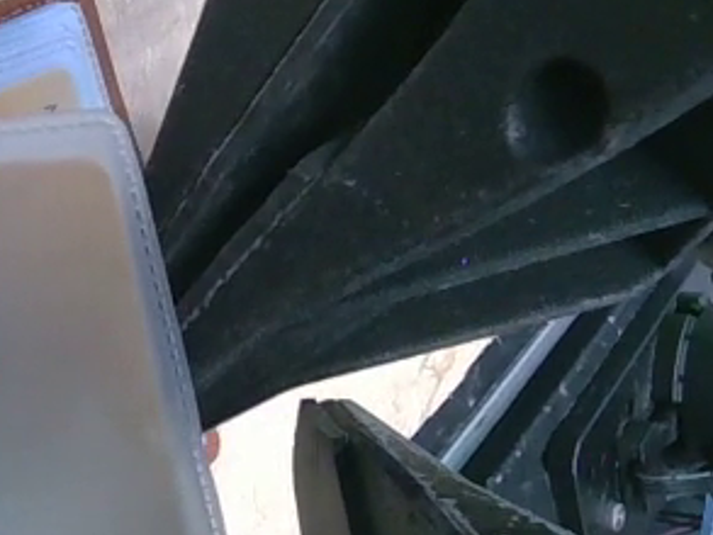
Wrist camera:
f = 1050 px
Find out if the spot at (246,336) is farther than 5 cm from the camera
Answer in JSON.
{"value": true}
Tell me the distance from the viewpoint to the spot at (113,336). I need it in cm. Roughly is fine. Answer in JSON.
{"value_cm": 11}
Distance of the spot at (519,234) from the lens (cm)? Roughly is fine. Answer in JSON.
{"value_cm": 12}
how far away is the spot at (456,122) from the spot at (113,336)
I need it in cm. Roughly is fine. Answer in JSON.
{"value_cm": 4}
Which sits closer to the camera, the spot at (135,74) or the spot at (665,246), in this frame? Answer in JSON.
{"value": "spot at (665,246)"}
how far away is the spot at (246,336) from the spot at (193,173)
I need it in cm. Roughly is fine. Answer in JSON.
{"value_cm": 2}
